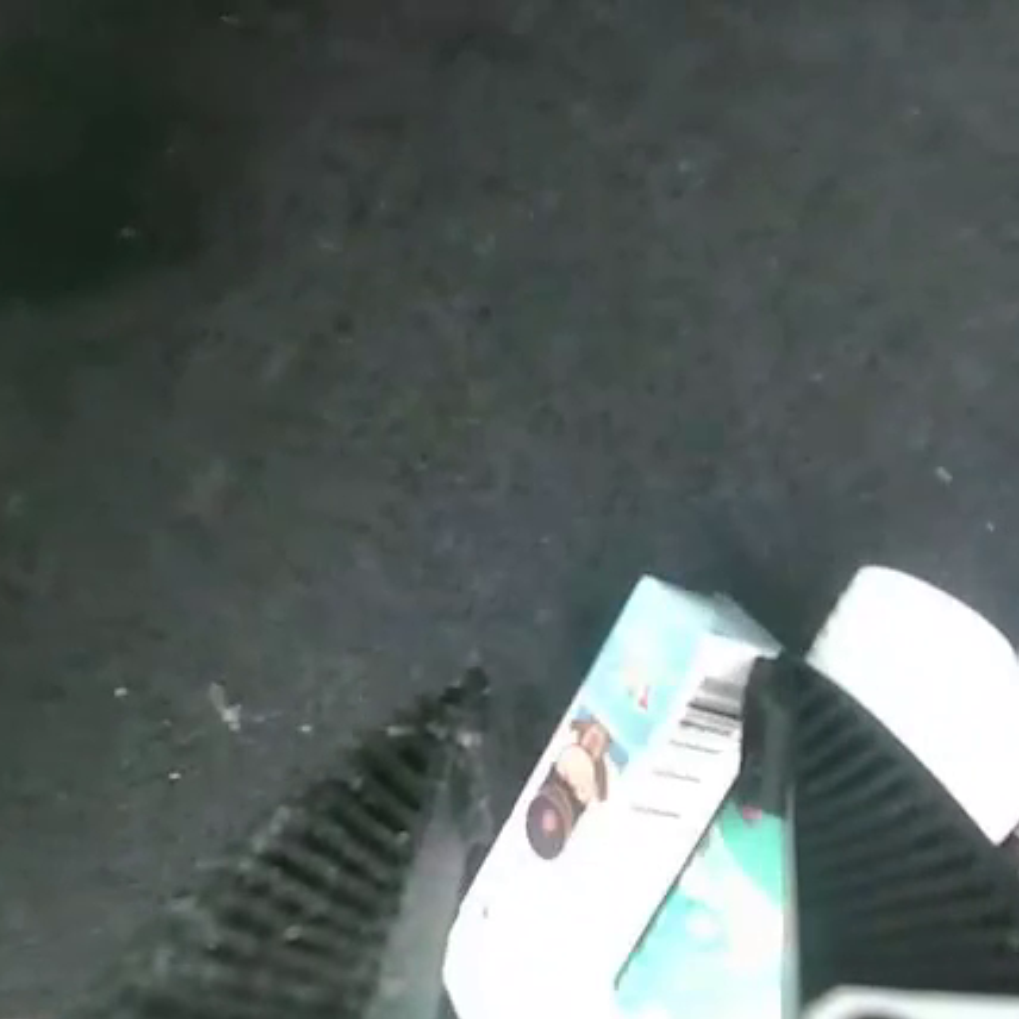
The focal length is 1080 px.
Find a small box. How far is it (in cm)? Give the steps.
Location: (634, 774)
Edges: (526, 782), (680, 868)
Span in pixels = sqrt((680 - 526)^2 + (868 - 782)^2) = 176 px
Physical span ≈ 2.2 cm
Distance from the camera = focal length * physical span / span in pixels = 1080 * 2.2 / 176 = 13.5 cm
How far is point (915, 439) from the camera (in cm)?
12.2
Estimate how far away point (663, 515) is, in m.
0.126
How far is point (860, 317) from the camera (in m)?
0.116
